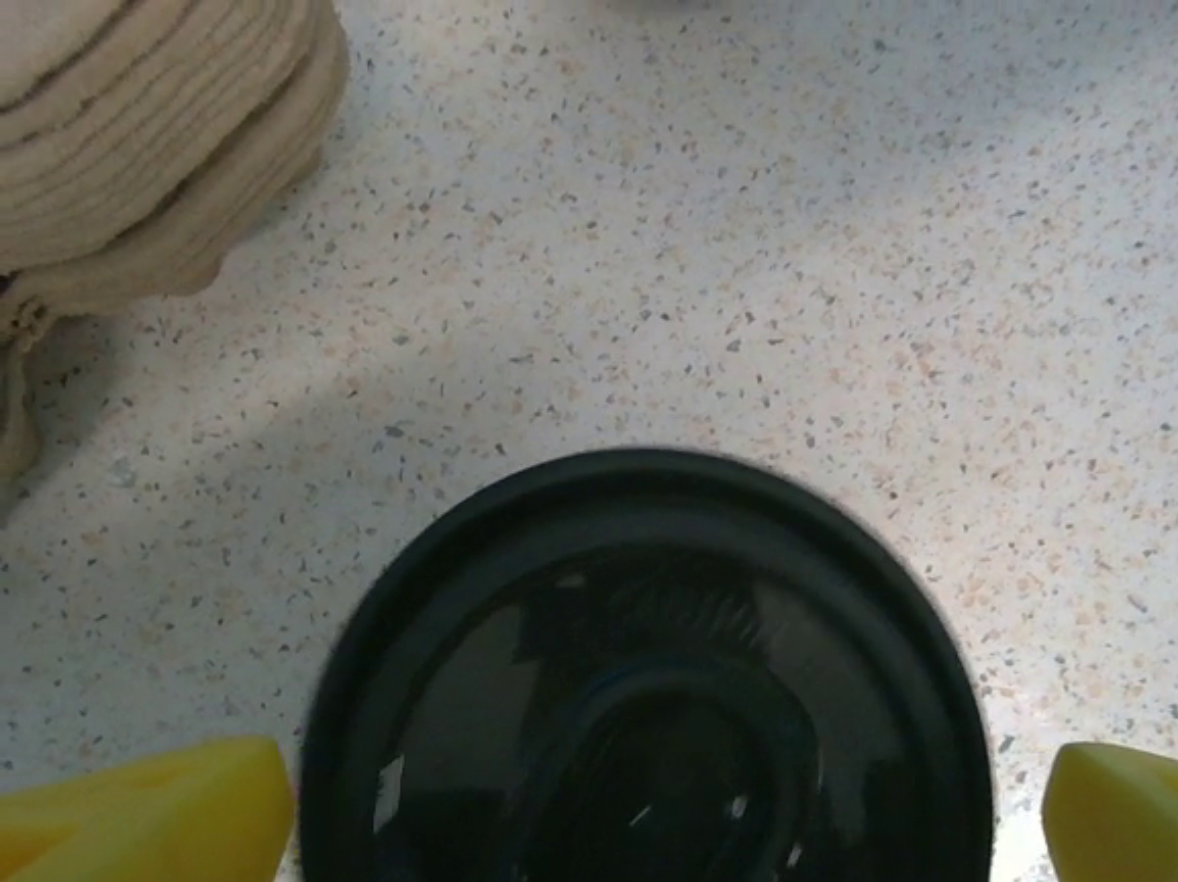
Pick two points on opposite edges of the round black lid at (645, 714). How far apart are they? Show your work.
True size ≈ 8.2 cm
Endpoints: (309, 714), (978, 714)
Size in the image = 978 - 309 = 669 px
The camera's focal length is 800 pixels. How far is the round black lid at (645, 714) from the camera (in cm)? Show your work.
Depth = focal length × true size / size in the image = 800 × 8.2 / 669 = 9.8 cm
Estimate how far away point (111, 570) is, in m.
0.207
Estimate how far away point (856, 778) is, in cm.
9.3
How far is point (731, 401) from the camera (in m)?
0.223
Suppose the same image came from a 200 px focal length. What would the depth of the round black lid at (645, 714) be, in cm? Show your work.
Depth = focal length × true size / size in the image = 200 × 8.2 / 669 = 2.5 cm
